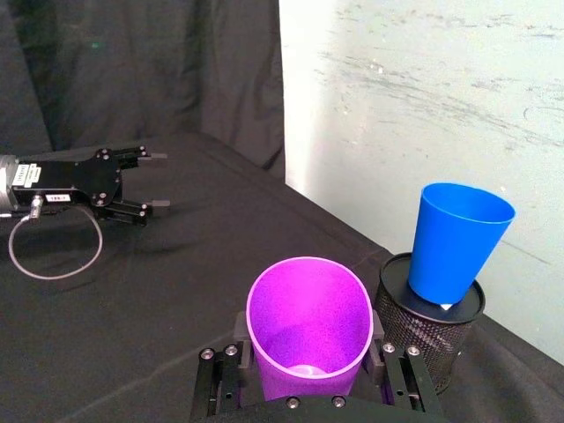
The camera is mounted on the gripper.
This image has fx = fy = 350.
How far does the camera sit from the spot at pixel x=326, y=53? I need it in cm. Just the number.
87.5

The spot at pixel x=276, y=273 vs the spot at pixel x=149, y=344, which is nearer the lens?
spot at pixel x=276, y=273

Please give distance of the spot at pixel x=326, y=53 from the spot at pixel x=432, y=54. I need it in cm. Just the number.
30.2

Could you work out the distance between the spot at pixel x=18, y=181 and the spot at pixel x=156, y=364? I need it in cm. Just the number.
22.8

please estimate depth for the spot at pixel x=432, y=54
I need it in cm. Just the number.
64.8

the depth at the spot at pixel x=75, y=404? I need it in cm. Just the number.
28.3

Work out how far the spot at pixel x=18, y=181 is from the camera's viewpoint. I need it in cm. Just the number.
34.5

From the spot at pixel x=75, y=404, how far is the spot at pixel x=149, y=344? I need it in cm. Just the number.
7.3

